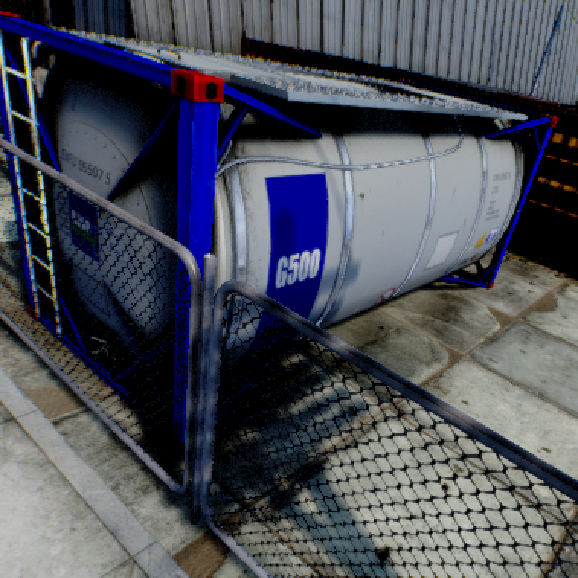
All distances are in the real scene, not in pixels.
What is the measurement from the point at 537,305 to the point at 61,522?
26.4 ft

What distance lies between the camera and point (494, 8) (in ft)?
106

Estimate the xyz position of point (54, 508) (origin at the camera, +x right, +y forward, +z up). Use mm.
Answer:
(-1744, 3719, -1668)

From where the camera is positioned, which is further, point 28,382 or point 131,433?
point 28,382

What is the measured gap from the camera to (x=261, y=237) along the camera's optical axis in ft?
13.3

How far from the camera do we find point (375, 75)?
12561 mm

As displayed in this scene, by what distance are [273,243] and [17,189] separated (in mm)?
2926

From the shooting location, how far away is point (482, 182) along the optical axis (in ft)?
22.5

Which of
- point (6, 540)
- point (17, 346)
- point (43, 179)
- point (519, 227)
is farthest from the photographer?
point (519, 227)

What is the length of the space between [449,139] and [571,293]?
518cm

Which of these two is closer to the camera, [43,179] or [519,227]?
[43,179]

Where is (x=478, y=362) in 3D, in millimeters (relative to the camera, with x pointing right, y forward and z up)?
(2636, 6443, -1025)

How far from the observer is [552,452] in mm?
4930

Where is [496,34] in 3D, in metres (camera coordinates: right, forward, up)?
(14.05, 33.25, 16.84)

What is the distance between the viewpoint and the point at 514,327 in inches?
299

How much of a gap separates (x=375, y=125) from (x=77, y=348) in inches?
155

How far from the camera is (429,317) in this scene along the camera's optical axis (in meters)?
7.45

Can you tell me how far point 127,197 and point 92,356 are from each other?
2.09 metres

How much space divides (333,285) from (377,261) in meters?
0.75

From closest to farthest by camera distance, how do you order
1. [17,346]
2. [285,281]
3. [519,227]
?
[285,281]
[17,346]
[519,227]

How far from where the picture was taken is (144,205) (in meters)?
3.96

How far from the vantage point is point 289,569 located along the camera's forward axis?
3.42m

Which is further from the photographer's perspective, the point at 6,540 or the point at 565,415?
the point at 565,415
